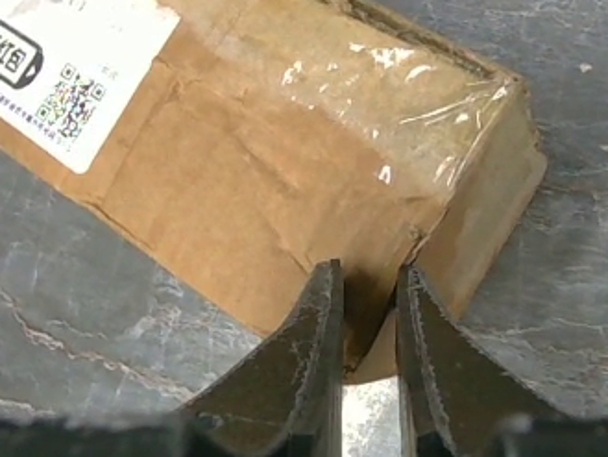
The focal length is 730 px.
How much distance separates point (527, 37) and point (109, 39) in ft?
0.402

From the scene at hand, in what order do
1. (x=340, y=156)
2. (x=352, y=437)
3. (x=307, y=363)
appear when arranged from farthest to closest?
(x=352, y=437), (x=340, y=156), (x=307, y=363)

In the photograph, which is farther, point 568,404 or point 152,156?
point 568,404

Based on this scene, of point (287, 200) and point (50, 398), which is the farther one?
point (50, 398)

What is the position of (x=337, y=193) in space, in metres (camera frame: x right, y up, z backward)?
(0.007, 0.007, -0.151)

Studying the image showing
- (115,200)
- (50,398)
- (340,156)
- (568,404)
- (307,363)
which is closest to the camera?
(307,363)

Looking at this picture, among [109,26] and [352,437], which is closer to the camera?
[109,26]

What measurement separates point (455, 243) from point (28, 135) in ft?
0.352

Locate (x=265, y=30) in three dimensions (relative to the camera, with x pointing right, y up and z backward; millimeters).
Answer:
(-8, 44, -162)

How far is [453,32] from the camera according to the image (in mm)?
225

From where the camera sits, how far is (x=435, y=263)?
156mm

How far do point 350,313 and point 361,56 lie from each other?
0.054 m

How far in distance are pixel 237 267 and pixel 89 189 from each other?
1.69 inches

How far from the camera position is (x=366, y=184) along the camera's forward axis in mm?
149

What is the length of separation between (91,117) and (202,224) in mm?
41

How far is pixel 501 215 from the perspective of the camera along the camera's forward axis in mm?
181

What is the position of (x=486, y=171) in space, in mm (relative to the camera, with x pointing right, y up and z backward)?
(40, 12, -153)

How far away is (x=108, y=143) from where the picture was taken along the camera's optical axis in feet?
0.571

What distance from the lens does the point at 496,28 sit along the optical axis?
0.220 metres

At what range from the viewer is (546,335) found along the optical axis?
20.0cm

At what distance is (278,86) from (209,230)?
1.37 inches

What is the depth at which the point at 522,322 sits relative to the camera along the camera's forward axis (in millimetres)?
203

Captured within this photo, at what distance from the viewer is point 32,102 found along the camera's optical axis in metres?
0.185
